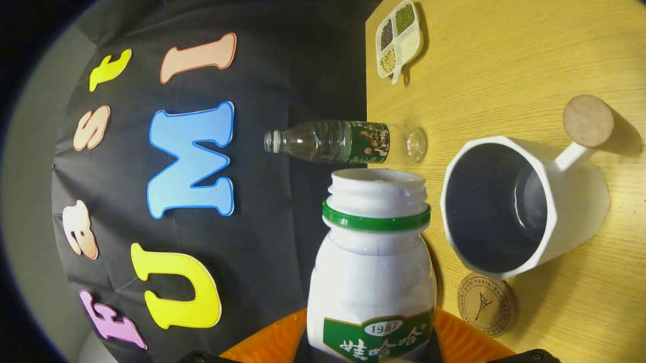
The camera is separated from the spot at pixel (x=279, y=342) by 9.2 cm.
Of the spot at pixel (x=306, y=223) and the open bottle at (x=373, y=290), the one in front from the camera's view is the open bottle at (x=373, y=290).
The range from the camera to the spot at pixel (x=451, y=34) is 24.4 cm.
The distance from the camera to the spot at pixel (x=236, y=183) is 64.5 cm.
